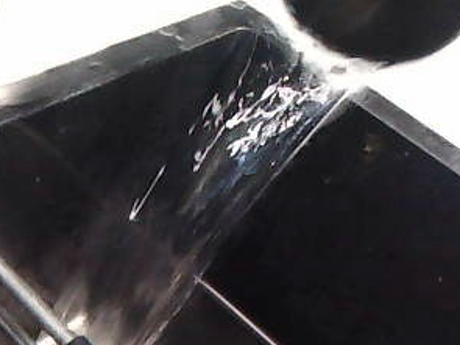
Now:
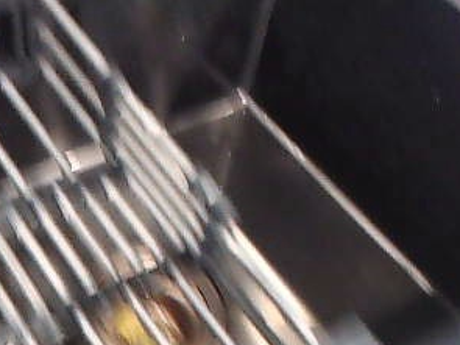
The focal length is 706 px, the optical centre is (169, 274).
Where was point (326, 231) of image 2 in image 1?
out of view
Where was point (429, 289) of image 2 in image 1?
out of view
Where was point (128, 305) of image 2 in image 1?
out of view
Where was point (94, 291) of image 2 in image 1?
out of view
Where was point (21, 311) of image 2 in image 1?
out of view
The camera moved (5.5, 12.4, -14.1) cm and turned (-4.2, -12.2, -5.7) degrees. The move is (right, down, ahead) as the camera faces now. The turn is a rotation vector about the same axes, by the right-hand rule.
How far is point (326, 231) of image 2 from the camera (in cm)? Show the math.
Match in image 1: out of view, so can't triangulate
Depth by eye ≈ 62.6 cm
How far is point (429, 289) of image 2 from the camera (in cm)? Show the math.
Match in image 1: out of view, so can't triangulate
Depth by eye ≈ 59.9 cm
